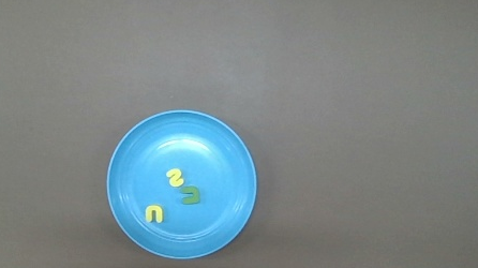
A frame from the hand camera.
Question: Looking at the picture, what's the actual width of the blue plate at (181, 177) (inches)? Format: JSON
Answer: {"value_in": 7.7}

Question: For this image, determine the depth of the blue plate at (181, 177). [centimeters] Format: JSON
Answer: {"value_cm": 56.5}

